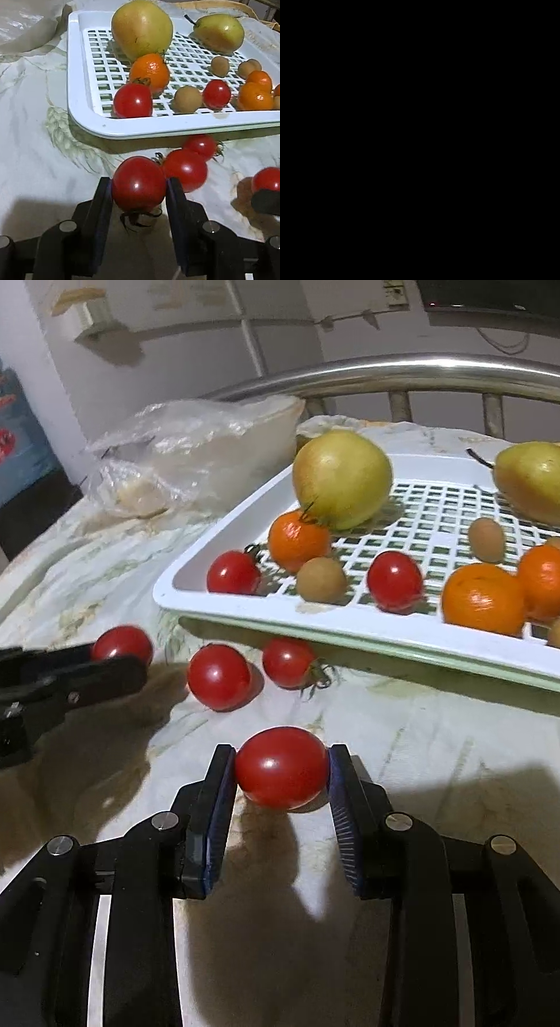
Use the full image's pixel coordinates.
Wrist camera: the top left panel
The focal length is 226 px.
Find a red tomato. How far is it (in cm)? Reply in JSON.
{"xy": [138, 183], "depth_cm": 10.6}
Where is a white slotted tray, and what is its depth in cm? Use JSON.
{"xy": [83, 79], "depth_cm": 18.0}
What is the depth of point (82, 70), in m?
0.189
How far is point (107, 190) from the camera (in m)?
0.108
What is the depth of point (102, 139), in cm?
17.7
